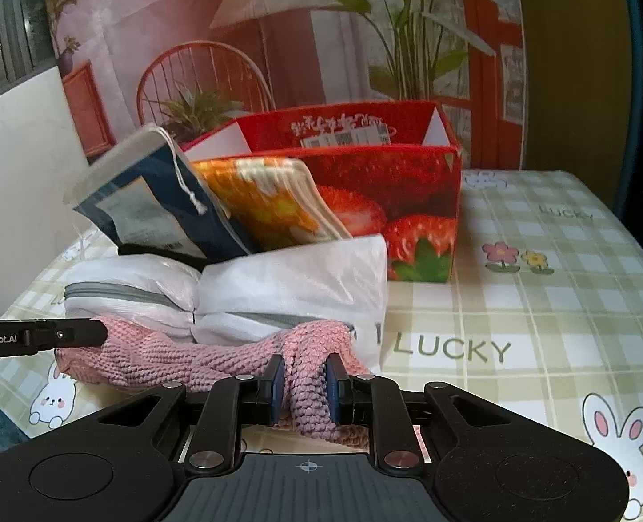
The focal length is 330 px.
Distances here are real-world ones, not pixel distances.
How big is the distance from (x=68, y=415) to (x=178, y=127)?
29.37 inches

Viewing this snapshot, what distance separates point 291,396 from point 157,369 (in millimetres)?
82

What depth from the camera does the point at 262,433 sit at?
20.5cm

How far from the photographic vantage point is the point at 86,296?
196 millimetres

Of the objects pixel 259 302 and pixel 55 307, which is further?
pixel 55 307

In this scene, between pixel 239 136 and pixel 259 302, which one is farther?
pixel 239 136

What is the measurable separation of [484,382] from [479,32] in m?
0.58

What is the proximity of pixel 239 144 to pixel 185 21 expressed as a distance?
0.42 m

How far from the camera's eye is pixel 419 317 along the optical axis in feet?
0.90

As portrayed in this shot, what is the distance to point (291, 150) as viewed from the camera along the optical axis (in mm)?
263

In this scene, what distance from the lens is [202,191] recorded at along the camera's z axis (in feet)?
0.69

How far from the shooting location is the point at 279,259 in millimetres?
230

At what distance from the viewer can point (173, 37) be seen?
1.976 ft

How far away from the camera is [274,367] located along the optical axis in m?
0.11

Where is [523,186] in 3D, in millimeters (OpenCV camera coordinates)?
(331, -127, 463)

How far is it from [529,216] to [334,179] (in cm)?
29.4

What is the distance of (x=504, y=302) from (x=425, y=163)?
0.477 ft

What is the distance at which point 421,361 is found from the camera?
0.24 m

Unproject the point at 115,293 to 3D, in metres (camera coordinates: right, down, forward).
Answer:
(-0.148, 0.021, 0.205)

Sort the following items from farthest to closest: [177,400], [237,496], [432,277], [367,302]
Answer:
[432,277], [367,302], [177,400], [237,496]

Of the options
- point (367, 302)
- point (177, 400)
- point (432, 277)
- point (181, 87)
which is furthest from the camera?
point (181, 87)

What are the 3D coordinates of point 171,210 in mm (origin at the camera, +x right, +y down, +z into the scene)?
(-110, -39, 225)

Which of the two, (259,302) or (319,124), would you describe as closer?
(259,302)
